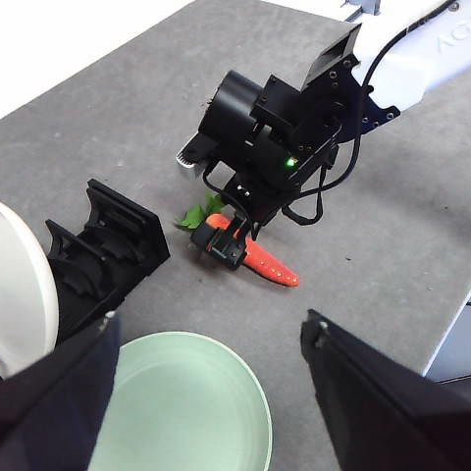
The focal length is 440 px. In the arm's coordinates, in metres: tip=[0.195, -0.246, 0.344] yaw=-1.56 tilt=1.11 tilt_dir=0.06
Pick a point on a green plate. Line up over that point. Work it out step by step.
Green plate: pixel (188, 407)
Spot straight below the gripper: below the picture
Gap right in the picture ≈ -0.059 m
Gap up in the picture ≈ 0.108 m
Picture right, in the arm's axes = (cos(yaw), sin(yaw)) = (cos(-1.56), sin(-1.56)) = (0.011, -1.000)
Picture up, in the arm's axes = (-sin(yaw), cos(yaw)) = (1.000, 0.011)
Move = gap right × picture right + gap up × picture up = -0.059 × (0.011, -1.000) + 0.108 × (1.000, 0.011) = (0.107, 0.060) m
New position = tip + move = (0.195, -0.246) + (0.107, 0.060) = (0.302, -0.186) m
Length of the move = √(0.107² + 0.060²) = 0.123 m
Already lined up (within 0.02 m)? 0.123 ≥ 0.02, so no
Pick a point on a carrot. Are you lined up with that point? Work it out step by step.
Carrot: pixel (260, 260)
Spot straight below the gripper: below the picture
Gap right in the picture ≈ 0.026 m
Gap up in the picture ≈ 0.266 m
Picture right, in the arm's axes = (cos(yaw), sin(yaw)) = (cos(-1.56), sin(-1.56)) = (0.011, -1.000)
Picture up, in the arm's axes = (-sin(yaw), cos(yaw)) = (1.000, 0.011)
Move = gap right × picture right + gap up × picture up = 0.026 × (0.011, -1.000) + 0.266 × (1.000, 0.011) = (0.266, -0.023) m
New position = tip + move = (0.195, -0.246) + (0.266, -0.023) = (0.461, -0.269) m
Length of the move = √(0.266² + (-0.023)²) = 0.267 m
Lined up (within 0.02 m)? 0.267 ≥ 0.02, so no
